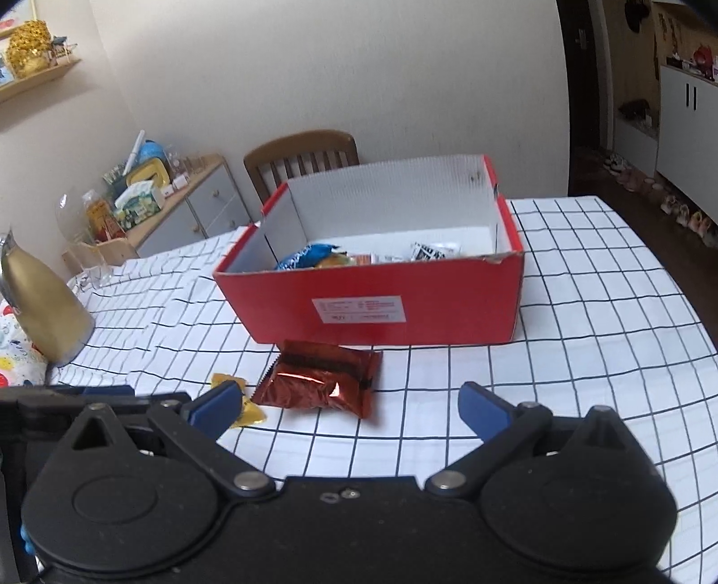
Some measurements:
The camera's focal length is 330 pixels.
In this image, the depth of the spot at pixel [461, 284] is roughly 25 centimetres.
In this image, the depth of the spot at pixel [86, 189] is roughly 80 centimetres.
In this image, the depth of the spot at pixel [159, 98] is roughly 94 centimetres.
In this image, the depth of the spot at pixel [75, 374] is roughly 43 centimetres.
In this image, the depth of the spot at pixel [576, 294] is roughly 31 centimetres.
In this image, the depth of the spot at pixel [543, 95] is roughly 82 centimetres.
